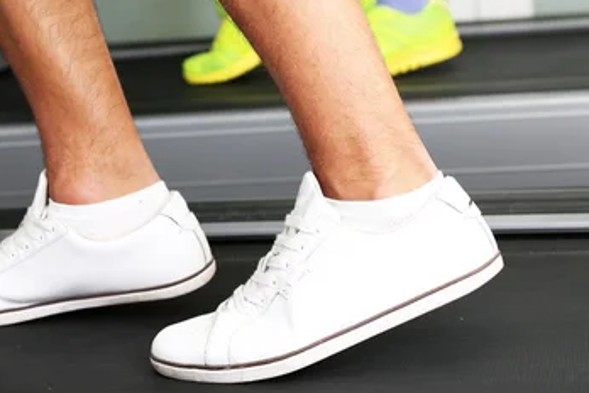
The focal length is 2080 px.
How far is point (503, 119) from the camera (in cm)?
243.3
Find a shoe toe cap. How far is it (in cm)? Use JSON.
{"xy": [185, 343], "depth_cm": 163.5}
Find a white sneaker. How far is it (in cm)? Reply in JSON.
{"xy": [334, 287], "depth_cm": 159.2}
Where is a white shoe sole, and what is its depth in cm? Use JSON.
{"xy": [341, 337], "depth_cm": 159.6}
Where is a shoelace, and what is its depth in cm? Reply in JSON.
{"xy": [276, 266], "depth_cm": 161.5}
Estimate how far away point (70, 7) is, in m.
1.804
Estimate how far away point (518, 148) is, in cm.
243.2
